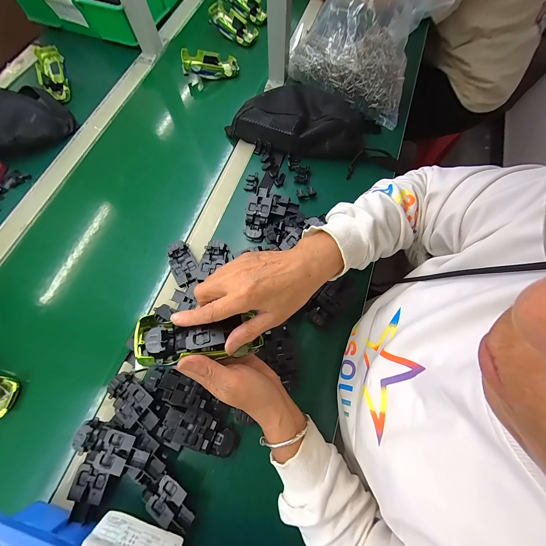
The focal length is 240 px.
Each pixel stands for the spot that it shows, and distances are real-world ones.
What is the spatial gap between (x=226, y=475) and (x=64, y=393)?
28.4cm

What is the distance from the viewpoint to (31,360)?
395mm

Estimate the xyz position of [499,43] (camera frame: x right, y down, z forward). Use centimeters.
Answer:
(69.1, -70.1, 72.8)

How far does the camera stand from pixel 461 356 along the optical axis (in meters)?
0.185

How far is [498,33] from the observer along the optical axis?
2.339ft

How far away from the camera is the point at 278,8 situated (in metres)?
0.462

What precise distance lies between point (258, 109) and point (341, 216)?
0.333 meters

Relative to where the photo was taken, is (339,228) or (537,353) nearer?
(537,353)

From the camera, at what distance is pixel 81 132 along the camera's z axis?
547 mm

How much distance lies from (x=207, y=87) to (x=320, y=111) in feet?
1.098

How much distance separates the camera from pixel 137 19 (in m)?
0.566

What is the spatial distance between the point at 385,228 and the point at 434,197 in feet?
0.214

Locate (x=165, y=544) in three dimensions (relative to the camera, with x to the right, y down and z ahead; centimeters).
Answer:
(-12.8, 32.1, 28.2)

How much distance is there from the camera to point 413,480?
0.188 meters

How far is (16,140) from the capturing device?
1.539 ft

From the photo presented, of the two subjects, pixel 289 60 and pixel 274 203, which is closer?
pixel 274 203

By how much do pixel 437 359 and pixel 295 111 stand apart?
48.1cm

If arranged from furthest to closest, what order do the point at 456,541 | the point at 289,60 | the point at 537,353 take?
the point at 289,60 → the point at 456,541 → the point at 537,353

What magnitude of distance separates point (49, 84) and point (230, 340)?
0.792 meters

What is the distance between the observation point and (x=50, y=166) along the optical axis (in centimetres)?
51.3

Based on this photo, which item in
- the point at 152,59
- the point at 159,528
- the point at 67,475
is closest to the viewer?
the point at 159,528

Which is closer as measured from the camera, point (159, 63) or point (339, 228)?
point (339, 228)

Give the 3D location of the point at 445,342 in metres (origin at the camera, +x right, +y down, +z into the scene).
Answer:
(0.147, 0.059, 0.203)
